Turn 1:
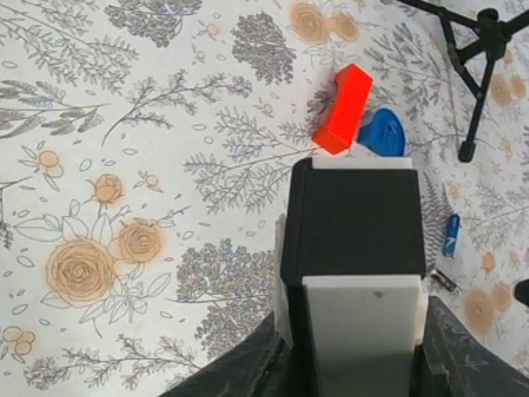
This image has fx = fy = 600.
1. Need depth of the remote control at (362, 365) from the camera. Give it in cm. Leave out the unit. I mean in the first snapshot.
10.8
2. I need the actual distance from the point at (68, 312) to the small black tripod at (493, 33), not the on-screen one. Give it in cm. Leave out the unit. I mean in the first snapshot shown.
44.7
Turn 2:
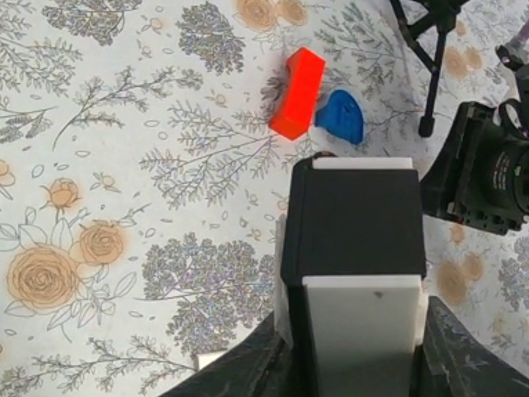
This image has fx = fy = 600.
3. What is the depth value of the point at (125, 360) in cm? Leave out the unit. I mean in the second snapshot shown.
39.7
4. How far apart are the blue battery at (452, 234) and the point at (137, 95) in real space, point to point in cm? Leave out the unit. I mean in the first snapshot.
30.8
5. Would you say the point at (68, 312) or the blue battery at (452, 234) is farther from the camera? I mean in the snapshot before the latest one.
blue battery at (452, 234)
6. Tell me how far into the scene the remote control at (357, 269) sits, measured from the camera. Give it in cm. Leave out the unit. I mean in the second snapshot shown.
9.3
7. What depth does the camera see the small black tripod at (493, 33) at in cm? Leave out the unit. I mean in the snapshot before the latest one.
55.9
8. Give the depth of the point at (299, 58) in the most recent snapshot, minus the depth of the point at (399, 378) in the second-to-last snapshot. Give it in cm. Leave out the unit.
40.6
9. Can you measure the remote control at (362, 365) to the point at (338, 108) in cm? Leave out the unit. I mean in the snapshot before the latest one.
40.3
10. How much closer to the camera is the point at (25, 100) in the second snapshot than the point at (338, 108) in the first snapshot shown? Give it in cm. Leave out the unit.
7.8
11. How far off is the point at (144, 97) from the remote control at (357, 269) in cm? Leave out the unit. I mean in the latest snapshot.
38.7
